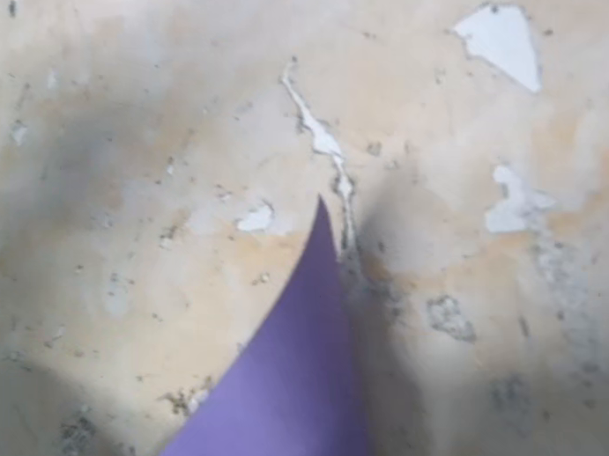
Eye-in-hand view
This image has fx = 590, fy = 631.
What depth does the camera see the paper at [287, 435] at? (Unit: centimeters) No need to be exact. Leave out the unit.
11
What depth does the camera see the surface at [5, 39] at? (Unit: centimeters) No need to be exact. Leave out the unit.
21
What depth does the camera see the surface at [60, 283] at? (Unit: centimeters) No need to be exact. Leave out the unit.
18
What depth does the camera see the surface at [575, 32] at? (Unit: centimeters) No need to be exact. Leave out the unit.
12
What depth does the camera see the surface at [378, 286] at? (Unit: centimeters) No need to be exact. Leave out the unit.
13
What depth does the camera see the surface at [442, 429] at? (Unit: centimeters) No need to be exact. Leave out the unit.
12
